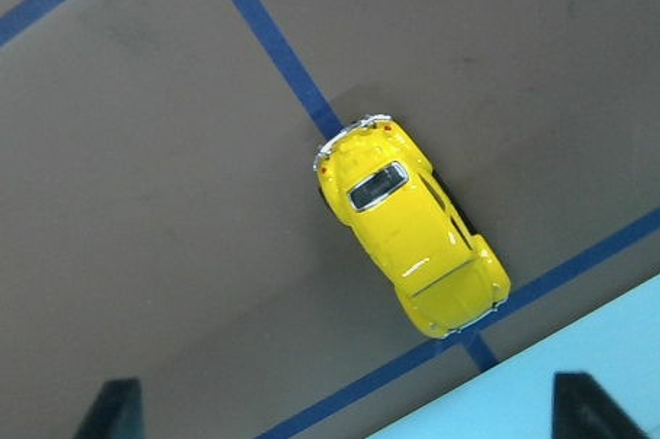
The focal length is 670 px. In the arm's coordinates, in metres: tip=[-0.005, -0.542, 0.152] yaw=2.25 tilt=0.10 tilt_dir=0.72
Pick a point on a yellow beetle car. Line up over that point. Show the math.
Yellow beetle car: pixel (382, 187)
Going straight down, the gripper lands at: (317, 201)
Gap right in the image ≈ 0.025 m
Gap up in the image ≈ 0.016 m
Image right, in the arm's axes = (cos(yaw), sin(yaw)) = (cos(2.25), sin(2.25)) = (-0.628, 0.778)
Image up, in the arm's axes = (-sin(yaw), cos(yaw)) = (-0.778, -0.628)
Move = gap right × image right + gap up × image up = 0.025 × (-0.628, 0.778) + 0.016 × (-0.778, -0.628) = (-0.028, 0.009) m
Goal = tip + move = (-0.005, -0.542) + (-0.028, 0.009) = (-0.033, -0.533) m
Length of the move = √((-0.028)² + 0.009²) = 0.029 m
Already lined up (within 0.02 m)? 0.029 ≥ 0.02, so no
